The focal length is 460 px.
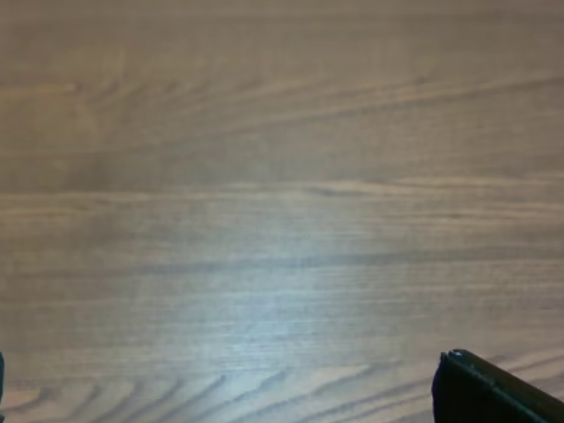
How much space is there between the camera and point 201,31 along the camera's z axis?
48.5 cm

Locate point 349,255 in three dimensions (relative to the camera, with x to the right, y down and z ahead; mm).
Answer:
(57, 38, 411)

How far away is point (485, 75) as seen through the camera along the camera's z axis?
53.0cm

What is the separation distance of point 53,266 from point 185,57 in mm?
250

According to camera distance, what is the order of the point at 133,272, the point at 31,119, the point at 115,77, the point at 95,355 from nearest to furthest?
the point at 95,355 → the point at 133,272 → the point at 31,119 → the point at 115,77

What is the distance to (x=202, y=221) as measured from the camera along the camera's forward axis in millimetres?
397

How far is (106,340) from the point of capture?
343mm

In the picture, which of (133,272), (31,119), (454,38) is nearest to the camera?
(133,272)

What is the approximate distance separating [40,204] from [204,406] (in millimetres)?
217

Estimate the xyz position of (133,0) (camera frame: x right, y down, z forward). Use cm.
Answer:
(-16.5, -23.4, 48.7)

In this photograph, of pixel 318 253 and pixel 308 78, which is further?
pixel 308 78

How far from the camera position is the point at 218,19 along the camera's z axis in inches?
19.57

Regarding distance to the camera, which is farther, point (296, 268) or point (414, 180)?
point (414, 180)

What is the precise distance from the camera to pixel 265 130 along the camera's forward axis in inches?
17.62

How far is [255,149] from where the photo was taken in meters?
0.437

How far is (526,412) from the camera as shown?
74 millimetres

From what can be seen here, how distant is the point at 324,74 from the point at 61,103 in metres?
0.269

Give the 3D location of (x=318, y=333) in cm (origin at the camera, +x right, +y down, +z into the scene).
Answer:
(2.8, 9.8, 37.8)

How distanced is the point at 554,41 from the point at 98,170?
0.536 metres

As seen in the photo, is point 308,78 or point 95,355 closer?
point 95,355

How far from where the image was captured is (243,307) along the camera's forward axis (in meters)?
0.374

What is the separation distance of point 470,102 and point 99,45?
39.3 cm

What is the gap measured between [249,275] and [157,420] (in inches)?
5.17
